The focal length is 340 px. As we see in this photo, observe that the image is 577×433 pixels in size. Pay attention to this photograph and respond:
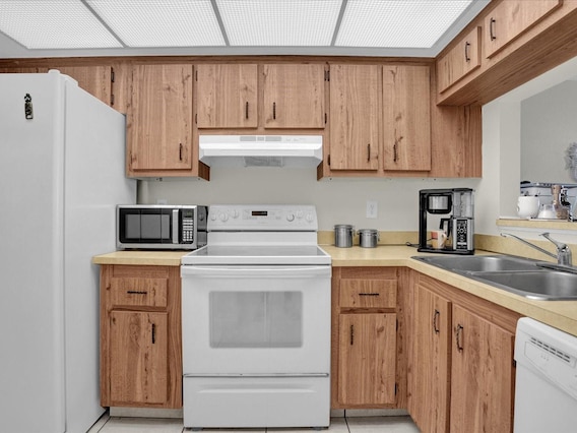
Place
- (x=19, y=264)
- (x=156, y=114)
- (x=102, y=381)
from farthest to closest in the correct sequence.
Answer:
1. (x=156, y=114)
2. (x=102, y=381)
3. (x=19, y=264)

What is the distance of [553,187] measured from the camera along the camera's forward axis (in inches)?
69.3

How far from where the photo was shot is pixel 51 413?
158 centimetres

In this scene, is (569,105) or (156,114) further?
(156,114)

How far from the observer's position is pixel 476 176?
7.44 ft

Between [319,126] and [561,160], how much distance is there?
4.42 feet

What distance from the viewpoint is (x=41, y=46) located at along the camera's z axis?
2102mm

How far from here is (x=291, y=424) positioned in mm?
1792

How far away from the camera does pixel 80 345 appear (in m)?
1.72

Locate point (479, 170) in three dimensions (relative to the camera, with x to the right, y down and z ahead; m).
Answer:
(1.27, -0.31, 2.27)

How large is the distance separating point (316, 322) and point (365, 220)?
1.01 m

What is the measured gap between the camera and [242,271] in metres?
1.78

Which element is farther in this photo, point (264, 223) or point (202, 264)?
point (264, 223)

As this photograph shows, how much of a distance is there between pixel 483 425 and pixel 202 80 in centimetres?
226

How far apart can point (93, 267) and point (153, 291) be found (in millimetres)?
364

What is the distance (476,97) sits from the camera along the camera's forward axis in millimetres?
2086

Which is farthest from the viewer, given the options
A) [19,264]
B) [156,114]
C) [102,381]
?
[156,114]

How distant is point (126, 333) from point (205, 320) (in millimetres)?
462

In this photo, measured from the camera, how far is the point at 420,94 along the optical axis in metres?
2.25

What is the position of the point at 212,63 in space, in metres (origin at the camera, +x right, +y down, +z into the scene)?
(-0.50, -1.00, 2.21)

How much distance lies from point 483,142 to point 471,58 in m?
0.65

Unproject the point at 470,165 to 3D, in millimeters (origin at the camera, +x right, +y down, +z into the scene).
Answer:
(1211, -341, 2269)
